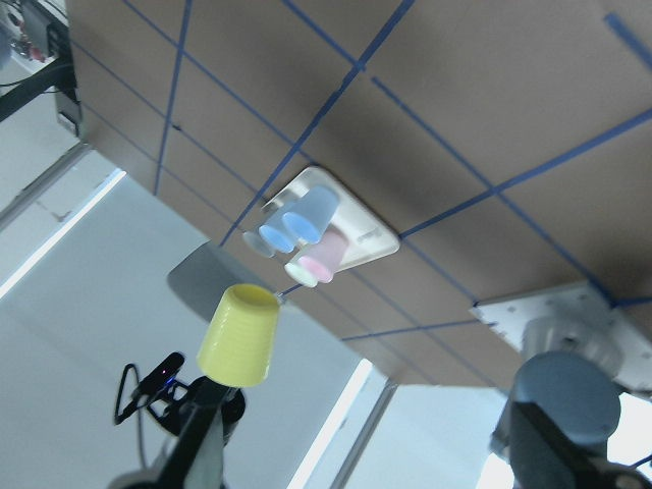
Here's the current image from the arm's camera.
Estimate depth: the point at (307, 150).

0.782 meters

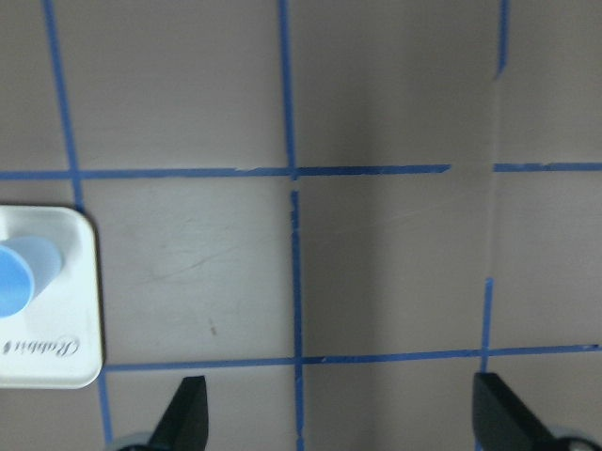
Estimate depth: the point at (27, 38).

0.449 meters

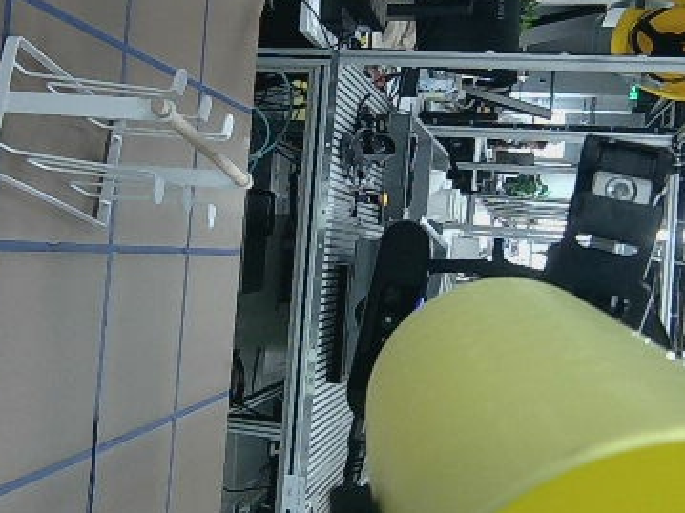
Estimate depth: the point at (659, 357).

0.142 meters

